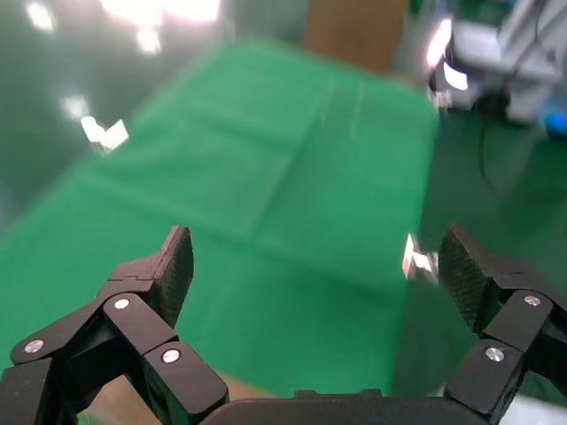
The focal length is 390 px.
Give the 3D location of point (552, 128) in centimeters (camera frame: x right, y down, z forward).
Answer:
(165.2, -51.5, 232.2)

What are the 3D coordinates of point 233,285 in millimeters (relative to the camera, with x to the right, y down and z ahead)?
(-74, 109, 576)

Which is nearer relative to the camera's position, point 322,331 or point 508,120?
point 322,331

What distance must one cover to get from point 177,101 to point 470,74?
6.502 ft

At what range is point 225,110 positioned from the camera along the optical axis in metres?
0.843

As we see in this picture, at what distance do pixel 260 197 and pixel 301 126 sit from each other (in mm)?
239

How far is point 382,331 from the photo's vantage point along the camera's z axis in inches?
22.23

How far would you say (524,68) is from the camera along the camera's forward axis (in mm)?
2123

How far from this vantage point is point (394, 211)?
0.729 meters

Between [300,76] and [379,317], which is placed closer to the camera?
[379,317]

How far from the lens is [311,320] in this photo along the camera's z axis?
1.836 feet

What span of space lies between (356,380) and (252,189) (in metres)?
0.366

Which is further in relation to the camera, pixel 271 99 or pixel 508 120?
pixel 508 120

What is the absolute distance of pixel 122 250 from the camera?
0.588m

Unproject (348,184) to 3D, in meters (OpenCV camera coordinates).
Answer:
(0.128, -0.055, 0.757)

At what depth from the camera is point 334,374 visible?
1.687 feet

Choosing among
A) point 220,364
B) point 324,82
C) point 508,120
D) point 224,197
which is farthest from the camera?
point 508,120

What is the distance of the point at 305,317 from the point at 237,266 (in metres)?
0.129

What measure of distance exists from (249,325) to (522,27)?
234.9 cm

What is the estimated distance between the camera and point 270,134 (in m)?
0.816

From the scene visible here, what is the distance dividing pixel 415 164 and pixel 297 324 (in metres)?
0.471

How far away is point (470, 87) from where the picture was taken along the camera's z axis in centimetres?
226.2

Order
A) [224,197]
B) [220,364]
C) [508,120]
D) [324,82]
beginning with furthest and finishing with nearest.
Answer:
[508,120] > [324,82] > [224,197] > [220,364]
